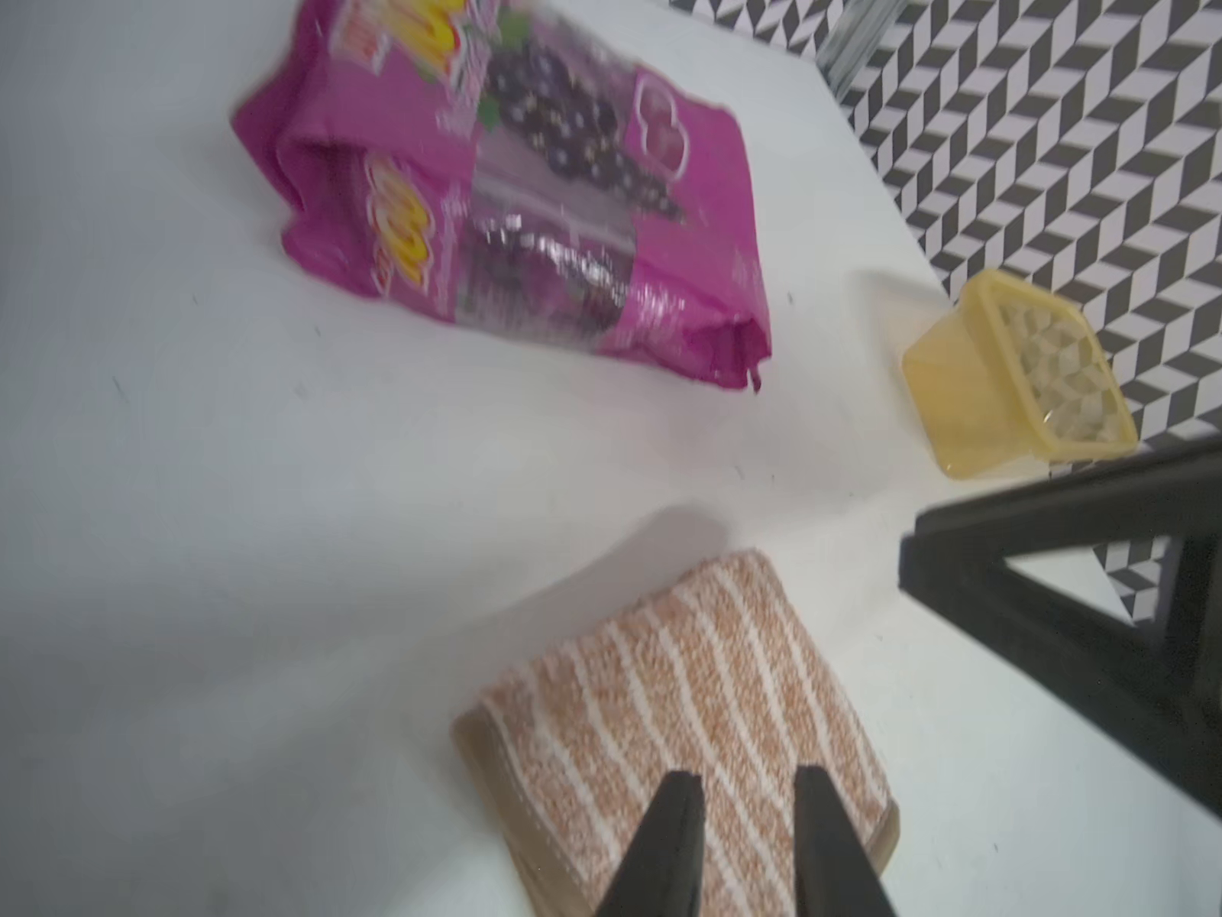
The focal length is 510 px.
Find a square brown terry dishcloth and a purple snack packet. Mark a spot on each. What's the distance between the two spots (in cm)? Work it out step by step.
Square brown terry dishcloth: at (701, 685), depth ~ 18.8 cm
Purple snack packet: at (508, 183), depth ~ 17.3 cm
Difference across the image ~ 17.7 cm
Depth difference = 18.8 - 17.3 = 1.5 cm
Distance = sqrt(difference across the image**2 + depth difference**2) = sqrt(17.7**2 + 1.5**2) = 17.8 cm
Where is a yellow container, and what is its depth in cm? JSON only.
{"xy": [1012, 383], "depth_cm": 29.5}
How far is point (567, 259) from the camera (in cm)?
17.6
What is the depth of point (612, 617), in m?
0.188
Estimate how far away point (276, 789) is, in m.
0.127
